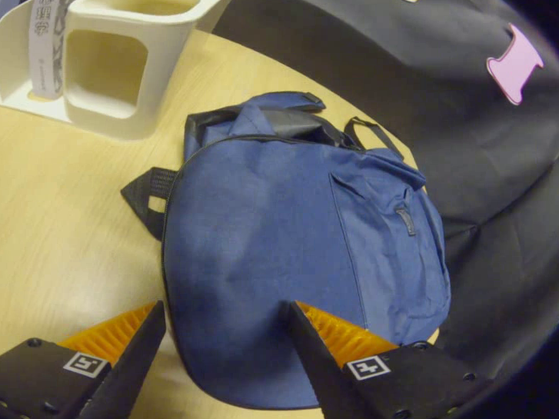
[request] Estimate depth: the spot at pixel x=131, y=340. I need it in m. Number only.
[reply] 0.086
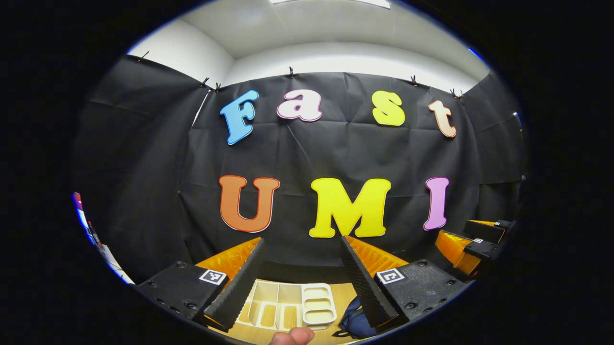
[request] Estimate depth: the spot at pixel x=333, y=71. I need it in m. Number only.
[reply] 0.734
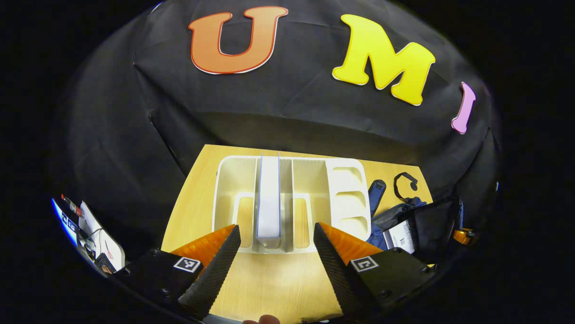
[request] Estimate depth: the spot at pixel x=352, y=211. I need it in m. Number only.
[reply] 0.268
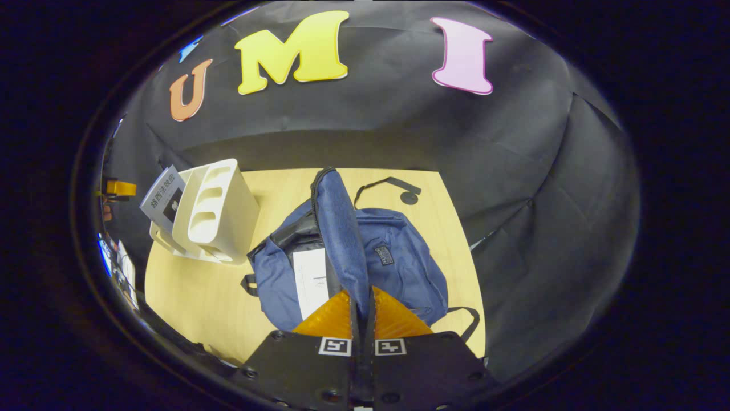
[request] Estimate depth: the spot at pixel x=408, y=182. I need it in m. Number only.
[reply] 0.626
